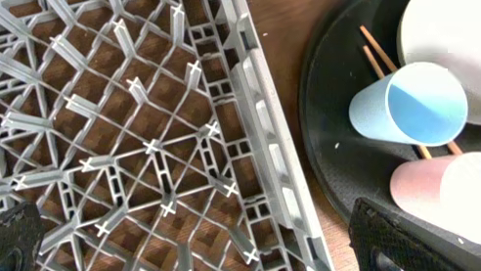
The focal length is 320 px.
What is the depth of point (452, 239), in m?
0.35
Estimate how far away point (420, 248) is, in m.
0.07
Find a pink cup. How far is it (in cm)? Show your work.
Pixel: (450, 190)
Edge pixels: (450, 156), (450, 230)
Size in the image = 230 − 156 = 74 px
Physical size ≈ 6.7 cm
Distance from the camera = focal length × physical size / size in the image = 320 × 6.7 / 74 = 29.0 cm
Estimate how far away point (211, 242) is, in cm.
33.2
